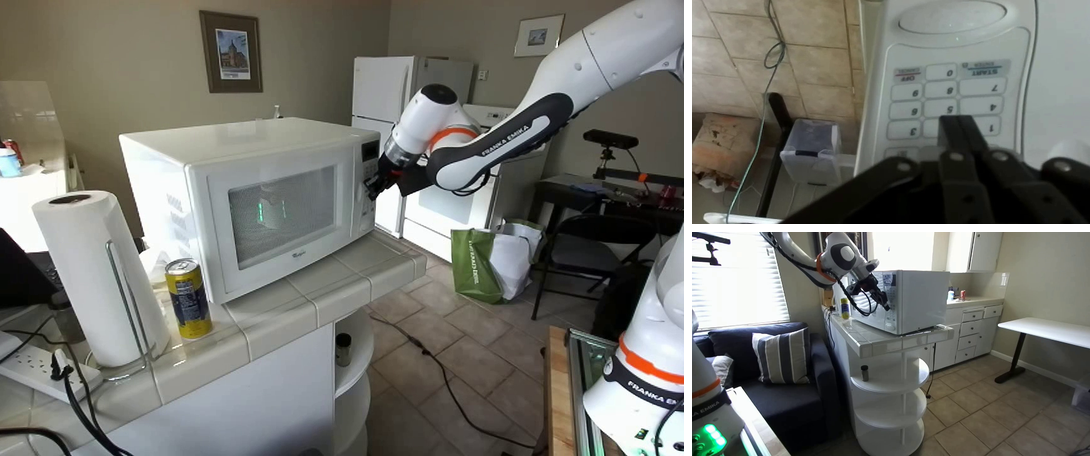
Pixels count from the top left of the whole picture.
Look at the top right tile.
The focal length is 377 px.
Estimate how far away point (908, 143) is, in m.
0.194
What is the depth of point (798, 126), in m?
2.377
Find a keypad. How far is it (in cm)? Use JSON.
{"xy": [948, 90], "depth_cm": 20.3}
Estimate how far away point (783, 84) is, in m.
2.086
